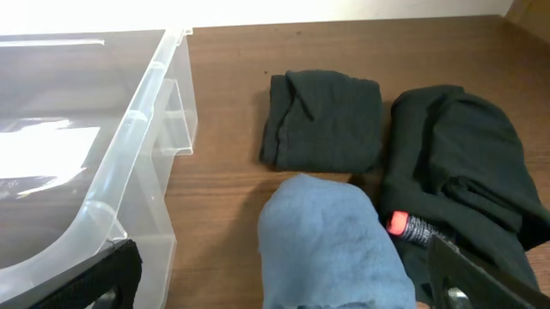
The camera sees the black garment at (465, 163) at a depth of 23.2 centimetres.
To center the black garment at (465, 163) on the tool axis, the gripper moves 16.1 centimetres right and 3.3 centimetres down.
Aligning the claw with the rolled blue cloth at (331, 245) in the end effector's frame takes 3.5 centimetres right and 4.8 centimetres down.
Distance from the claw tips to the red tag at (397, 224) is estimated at 14.1 centimetres.
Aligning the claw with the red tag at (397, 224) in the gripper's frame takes 9.0 centimetres right and 6.0 centimetres down.
